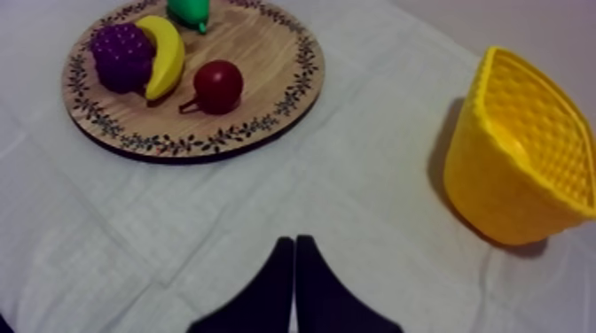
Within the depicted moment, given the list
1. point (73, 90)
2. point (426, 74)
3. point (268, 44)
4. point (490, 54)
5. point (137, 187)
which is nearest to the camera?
point (137, 187)

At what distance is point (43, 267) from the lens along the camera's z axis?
200mm

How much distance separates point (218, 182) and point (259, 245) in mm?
65

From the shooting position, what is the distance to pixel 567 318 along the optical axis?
286mm

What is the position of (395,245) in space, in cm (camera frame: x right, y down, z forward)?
(7.7, 6.9, 29.2)

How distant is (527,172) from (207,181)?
0.262 metres

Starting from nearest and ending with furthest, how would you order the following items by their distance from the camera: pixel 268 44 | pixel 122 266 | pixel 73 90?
1. pixel 122 266
2. pixel 73 90
3. pixel 268 44

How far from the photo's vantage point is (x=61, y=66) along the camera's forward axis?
311 millimetres

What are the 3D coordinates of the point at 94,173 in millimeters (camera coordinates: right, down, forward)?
(-184, 5, 256)

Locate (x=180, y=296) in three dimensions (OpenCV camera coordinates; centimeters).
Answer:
(-9.1, 9.2, 22.3)

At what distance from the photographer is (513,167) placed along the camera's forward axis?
9.43 inches

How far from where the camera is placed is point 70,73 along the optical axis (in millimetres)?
304

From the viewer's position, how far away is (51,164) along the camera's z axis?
0.814 ft

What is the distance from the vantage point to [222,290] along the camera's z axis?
0.235 m

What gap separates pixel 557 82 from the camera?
493 mm

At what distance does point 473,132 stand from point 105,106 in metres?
0.340

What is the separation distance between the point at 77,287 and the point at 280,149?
8.47 inches

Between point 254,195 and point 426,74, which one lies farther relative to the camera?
point 426,74

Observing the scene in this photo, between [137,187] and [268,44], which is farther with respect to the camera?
[268,44]

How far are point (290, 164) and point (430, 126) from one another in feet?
0.615

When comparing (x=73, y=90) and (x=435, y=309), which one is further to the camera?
(x=73, y=90)

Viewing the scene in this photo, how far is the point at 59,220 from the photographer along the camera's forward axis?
0.738 feet

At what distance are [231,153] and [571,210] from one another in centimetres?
30.8
